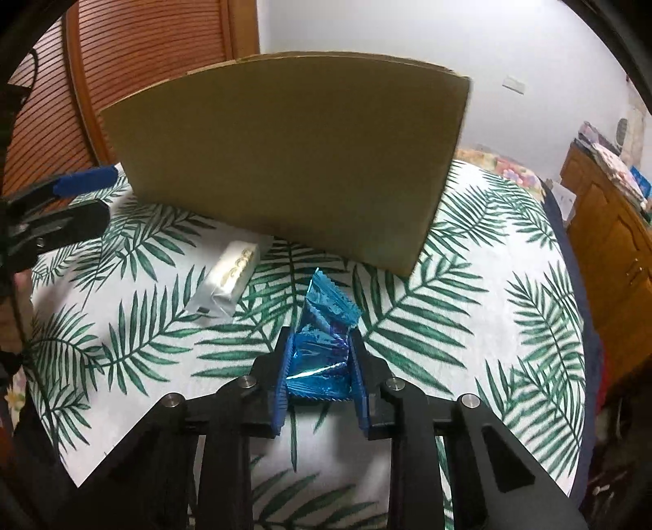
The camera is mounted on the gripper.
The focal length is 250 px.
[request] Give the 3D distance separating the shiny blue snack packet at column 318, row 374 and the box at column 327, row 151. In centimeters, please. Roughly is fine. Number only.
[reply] 10
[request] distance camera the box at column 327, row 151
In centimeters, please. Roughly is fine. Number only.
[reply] 11
